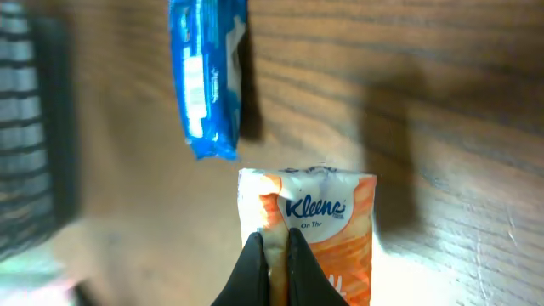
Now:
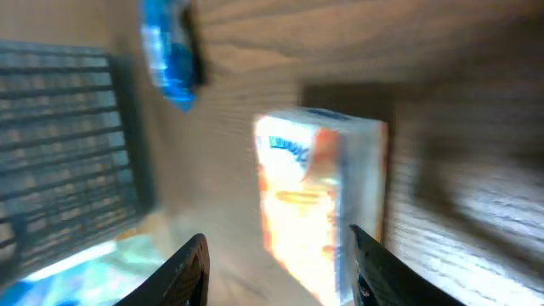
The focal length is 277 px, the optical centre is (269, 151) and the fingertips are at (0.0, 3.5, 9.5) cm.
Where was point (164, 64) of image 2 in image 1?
[205, 110]
